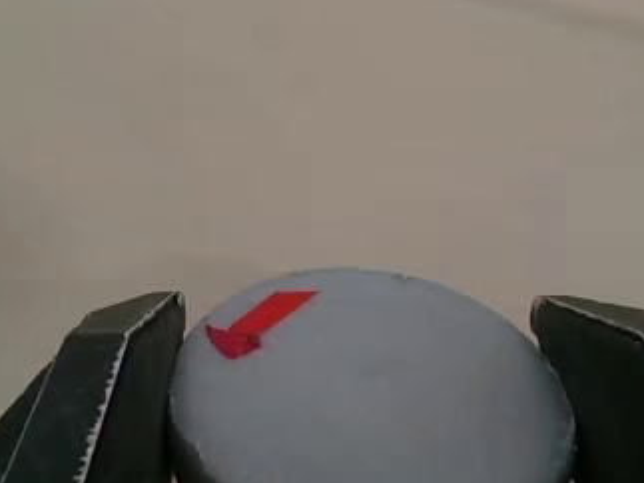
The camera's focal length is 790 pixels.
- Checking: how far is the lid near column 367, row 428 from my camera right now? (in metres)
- 0.082 metres
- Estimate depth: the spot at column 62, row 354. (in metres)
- 0.074 metres
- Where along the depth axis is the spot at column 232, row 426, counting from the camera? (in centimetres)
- 8.2 centimetres
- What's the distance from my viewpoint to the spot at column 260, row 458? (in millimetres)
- 79 millimetres
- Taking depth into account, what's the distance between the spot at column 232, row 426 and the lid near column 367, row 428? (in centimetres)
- 1.4 centimetres
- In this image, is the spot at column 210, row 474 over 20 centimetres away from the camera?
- nope
